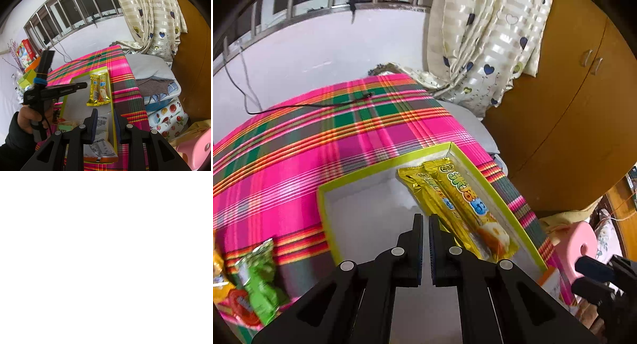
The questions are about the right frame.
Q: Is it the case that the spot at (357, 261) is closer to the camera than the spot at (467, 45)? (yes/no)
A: yes
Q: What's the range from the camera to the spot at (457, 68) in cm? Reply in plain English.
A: Roughly 49.7 cm from the viewpoint.
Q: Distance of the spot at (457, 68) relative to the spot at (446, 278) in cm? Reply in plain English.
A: ~63.6 cm
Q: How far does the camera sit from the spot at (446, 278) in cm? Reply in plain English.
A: Around 6.5 cm.
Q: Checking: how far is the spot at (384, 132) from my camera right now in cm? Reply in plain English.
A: Looks like 22.6 cm.
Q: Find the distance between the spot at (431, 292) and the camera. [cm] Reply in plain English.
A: Somewhere near 11.9 cm.
